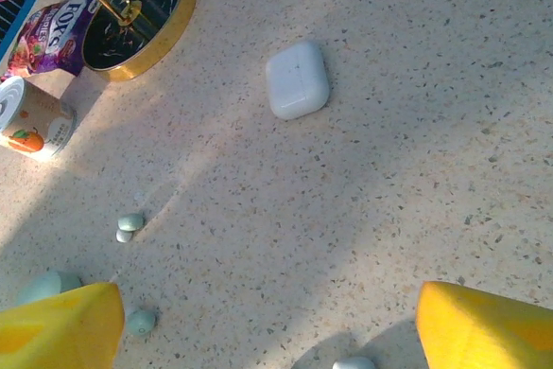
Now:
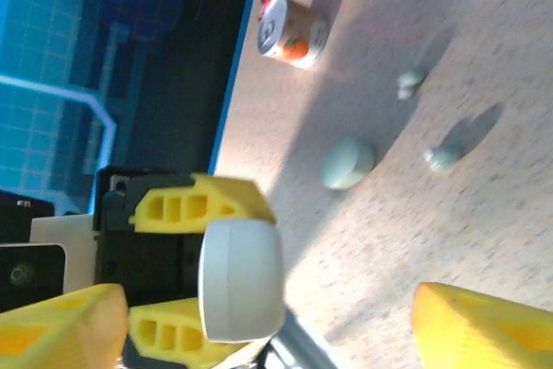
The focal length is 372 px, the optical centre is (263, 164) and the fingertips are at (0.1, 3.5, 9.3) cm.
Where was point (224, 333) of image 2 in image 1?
out of view
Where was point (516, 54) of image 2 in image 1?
[215, 233]
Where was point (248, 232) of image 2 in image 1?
out of view
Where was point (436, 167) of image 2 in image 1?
[133, 328]
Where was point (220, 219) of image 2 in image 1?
out of view
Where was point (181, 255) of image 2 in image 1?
out of view
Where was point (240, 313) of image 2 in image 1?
out of view
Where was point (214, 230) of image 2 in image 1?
out of view
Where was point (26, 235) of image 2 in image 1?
out of view
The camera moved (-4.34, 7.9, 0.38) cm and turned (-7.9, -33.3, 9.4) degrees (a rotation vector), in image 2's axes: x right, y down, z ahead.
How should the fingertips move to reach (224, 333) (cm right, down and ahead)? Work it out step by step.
In image 1: out of view, so can't triangulate
Estimated depth ≈ 12.2 cm
Right of the camera = (x − centre x) × depth ÷ focal length = (224 − 263) × 12.2 ÷ 372 = -1.3 cm
Down from the camera = (y − centre y) × depth ÷ focal length = (333 − 164) × 12.2 ÷ 372 = 5.5 cm
From the fingertips = (right, down, depth) − fingertips = (-1.3, 5.5, 12.2) − (0.1, 3.5, 9.3) = (-1.4, 2.0, 2.9) cm
If I closed now, would that point be between the fingertips? no
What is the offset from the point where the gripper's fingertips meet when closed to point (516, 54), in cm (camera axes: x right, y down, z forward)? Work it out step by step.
In image 1: (215, 233)
Lens distortion: small
With the camera's turn undone = (215, 233) rotated by (7.9, 33.3, -9.4) degrees = (451, 172)
Parallax in y = 172 − 54 = 118 px
Pixels from centre = 172 − 164 = 8 px
Depth = (focal length × move down − pixels from centre × move ahead) ÷ parallax = (372 × 7.9 − 8 × 0.38) ÷ 118 = (2938.8 − 3.04) ÷ 118 = 2935.76 ÷ 118 = 24.9 cm
Right of the camera ≈ 17.2 cm
Down from the camera ≈ -7.5 cm
From the fingertips = (right, down, depth) − fingertips = (17.2, -7.5, 24.9) − (0.1, 3.5, 9.3) = (17.1, -11.0, 15.6) cm
If I closed now, would that point be between the fingertips? no
